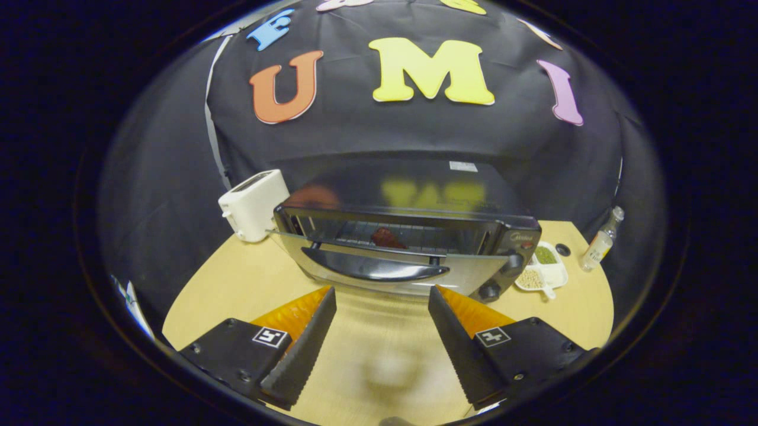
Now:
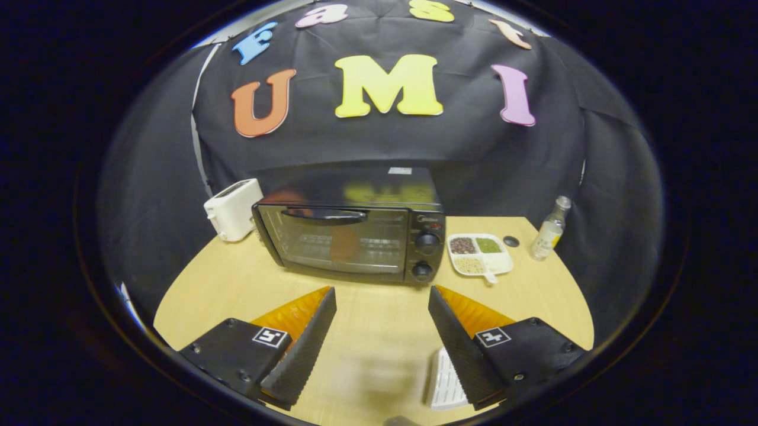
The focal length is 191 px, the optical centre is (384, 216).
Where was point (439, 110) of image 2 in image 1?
[491, 100]
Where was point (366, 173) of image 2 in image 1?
[422, 166]
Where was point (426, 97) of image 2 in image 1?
[476, 85]
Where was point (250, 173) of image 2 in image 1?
[272, 163]
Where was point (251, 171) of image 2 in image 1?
[274, 161]
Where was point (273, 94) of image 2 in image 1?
[298, 77]
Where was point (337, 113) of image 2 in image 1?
[375, 97]
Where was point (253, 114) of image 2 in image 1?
[275, 99]
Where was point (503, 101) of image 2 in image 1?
[553, 97]
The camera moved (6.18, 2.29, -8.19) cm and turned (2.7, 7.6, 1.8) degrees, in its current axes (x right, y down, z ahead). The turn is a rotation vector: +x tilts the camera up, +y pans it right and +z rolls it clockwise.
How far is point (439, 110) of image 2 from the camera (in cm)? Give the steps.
In image 1: (491, 100)
Lens distortion: too large to triangulate
Estimated depth ≈ 52.8 cm
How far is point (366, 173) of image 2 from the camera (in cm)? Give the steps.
In image 1: (422, 166)
Lens distortion: too large to triangulate
Estimated depth ≈ 42.7 cm
